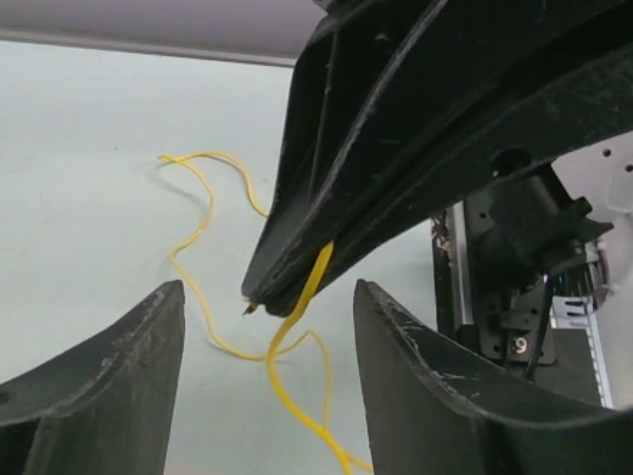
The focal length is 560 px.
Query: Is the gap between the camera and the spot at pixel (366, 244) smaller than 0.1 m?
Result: No.
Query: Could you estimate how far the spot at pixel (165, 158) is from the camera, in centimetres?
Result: 59.0 cm.
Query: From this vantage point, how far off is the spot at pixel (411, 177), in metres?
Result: 0.138 m.
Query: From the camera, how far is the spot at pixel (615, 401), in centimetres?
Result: 52.1 cm.
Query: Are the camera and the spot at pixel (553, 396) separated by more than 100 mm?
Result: No.
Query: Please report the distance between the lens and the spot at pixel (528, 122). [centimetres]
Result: 12.2 cm.
